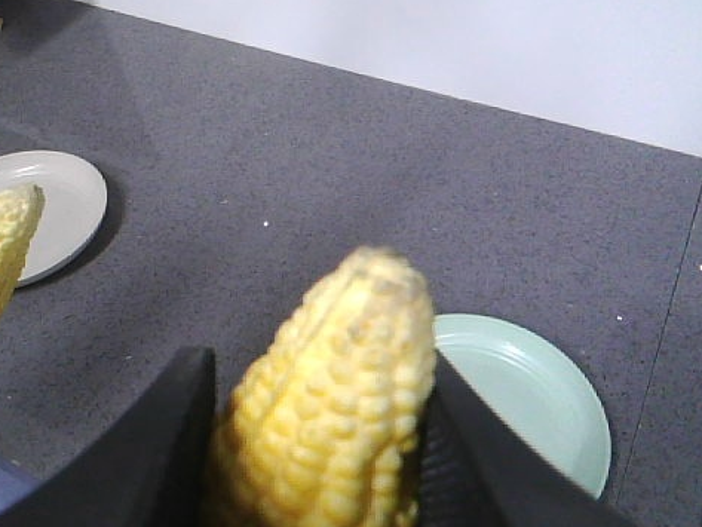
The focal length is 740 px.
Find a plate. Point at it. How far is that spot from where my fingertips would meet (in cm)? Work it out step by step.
Where the fingertips would meet: at (312, 401), depth ≈ 12.0 cm
Plate: at (527, 382), depth ≈ 58.8 cm
Ahead = object depth − fingertip depth = 58.8 − 12.0 = 46.8 cm
Right of the fingertips ≈ 17.2 cm
Down from the fingertips ≈ 10.1 cm
Total distance = √(ahead² + right² + down²) = √(46.8² + 17.2² + 10.1²) = 50.9 cm
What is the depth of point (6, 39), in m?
1.030
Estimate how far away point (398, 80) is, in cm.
89.9
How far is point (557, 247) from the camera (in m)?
0.696
